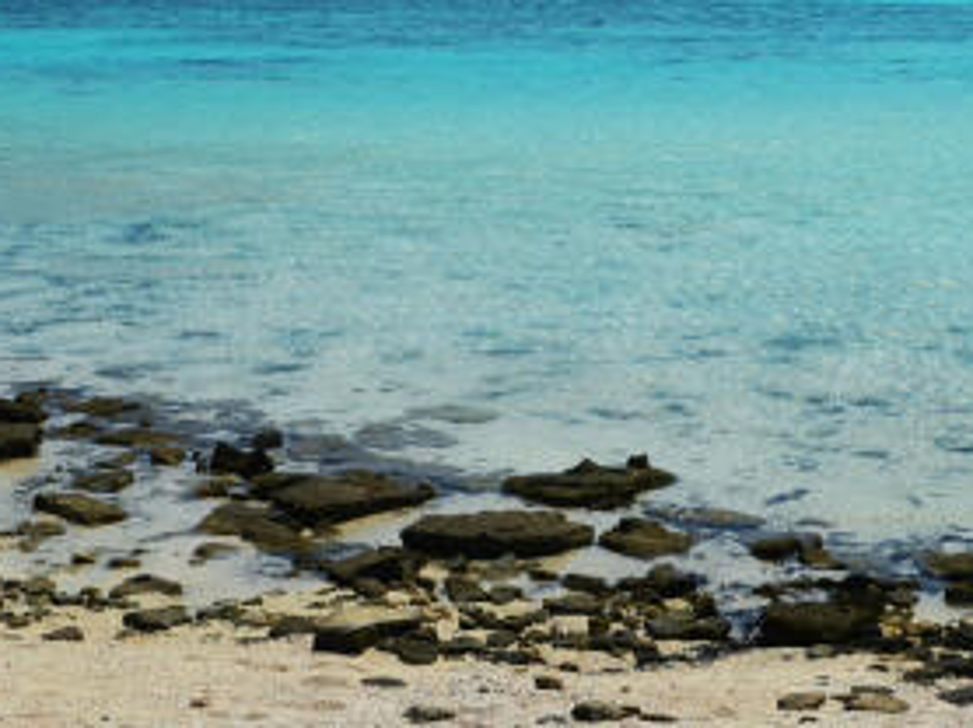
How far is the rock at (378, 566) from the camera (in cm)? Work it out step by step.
Edge pixels: (322, 569), (423, 563)
Actual size ≈ 40.1 cm
Size in pixels = sqrt((423 - 322)^2 + (569 - 563)^2) = 101 px
Focal length ≈ 1800 px
Depth = focal length * actual size / size in pixels = 1800 * 40.1 / 101 = 714.7 cm
